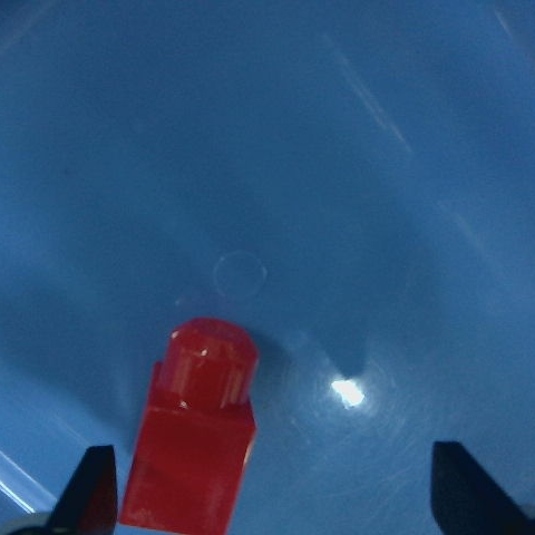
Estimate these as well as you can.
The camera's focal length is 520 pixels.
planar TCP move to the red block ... 2.1 centimetres left, 1.5 centimetres up
